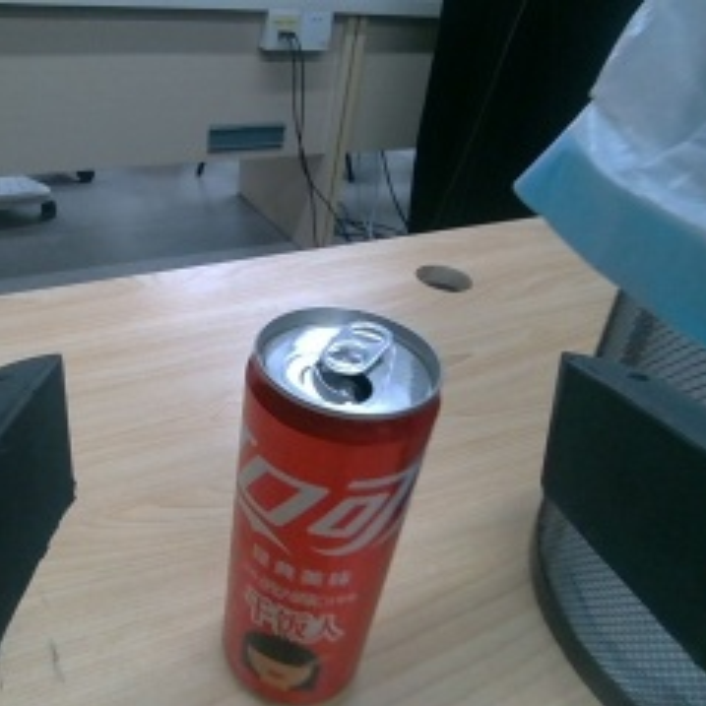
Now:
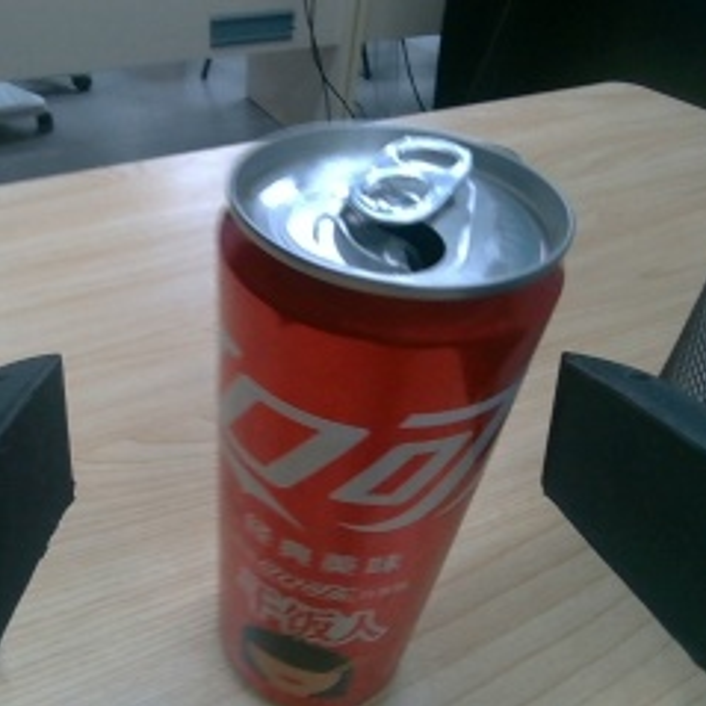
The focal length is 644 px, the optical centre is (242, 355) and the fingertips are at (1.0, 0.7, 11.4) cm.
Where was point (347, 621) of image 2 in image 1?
[316, 623]
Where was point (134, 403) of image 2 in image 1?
[155, 475]
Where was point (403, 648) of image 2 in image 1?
[358, 656]
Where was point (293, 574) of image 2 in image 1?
[282, 587]
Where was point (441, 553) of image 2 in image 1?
[380, 579]
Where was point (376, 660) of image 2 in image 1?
[337, 659]
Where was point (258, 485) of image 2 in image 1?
[262, 525]
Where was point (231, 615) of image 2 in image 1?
[234, 630]
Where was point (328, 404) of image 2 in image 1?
[307, 474]
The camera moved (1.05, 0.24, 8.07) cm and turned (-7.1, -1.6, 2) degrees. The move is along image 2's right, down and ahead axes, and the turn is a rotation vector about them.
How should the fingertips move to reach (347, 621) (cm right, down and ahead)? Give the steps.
In image 1: (316, 623)
Lens distortion: small
With the camera's turn undone = (316, 623) rotated by (7.1, 1.6, -2) degrees = (338, 531)
Disparity in y = 531 - 621 = -90 px
Pixels from centre = 531 - 355 = 176 px
Depth = (focal length × move down - pixels from centre × move ahead) / disparity = (644 × 0.24 - 176 × 8.07) / (-90) = (154.56 - 1420.32) / (-90) = -1265.76 / (-90) = 14.1 cm
Right of the camera = (x - centre x) × depth / focal length = (347 - 242) × 14.1 / 644 = 2.3 cm
Down from the camera = (y - centre y) × depth / focal length = (621 - 355) × 14.1 / 644 = 5.8 cm
Offset = (right, down, depth) - fingertips = (2.3, 5.8, 14.1) - (1.0, 0.7, 11.4) = (1.3, 5.1, 2.7) cm
Is that point where the fingertips would close? no
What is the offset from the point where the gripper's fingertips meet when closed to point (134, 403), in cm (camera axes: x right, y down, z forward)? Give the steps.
In image 1: (155, 475)
Lens distortion: small
With the camera's turn undone = (155, 475) rotated by (7.1, 1.6, -2) degrees = (177, 396)
Disparity in x = 177 - 134 = 43 px
Pixels from centre = 177 - 242 = -65 px
Depth = (focal length × move right - pixels from centre × move ahead) / disparity = (644 × 1.05 - (-65) × 8.07) / 43 = (676.2 - (-524.55)) / 43 = 1200.75 / 43 = 27.9 cm
Right of the camera = (x - centre x) × depth / focal length = (134 - 242) × 27.9 / 644 = -4.7 cm
Down from the camera = (y - centre y) × depth / focal length = (403 - 355) × 27.9 / 644 = 2.1 cm
Offset = (right, down, depth) - fingertips = (-4.7, 2.1, 27.9) - (1.0, 0.7, 11.4) = (-5.7, 1.4, 16.5) cm
Is that point where the fingertips would close? no
